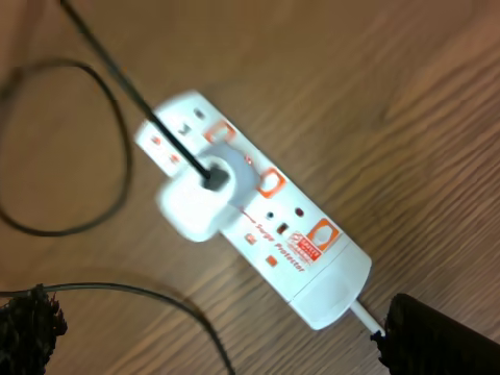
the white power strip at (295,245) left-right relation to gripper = right
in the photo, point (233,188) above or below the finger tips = above
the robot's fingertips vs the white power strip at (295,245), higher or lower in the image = lower
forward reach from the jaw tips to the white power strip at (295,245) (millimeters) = 136
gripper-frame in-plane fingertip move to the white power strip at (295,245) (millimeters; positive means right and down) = [51, 71]
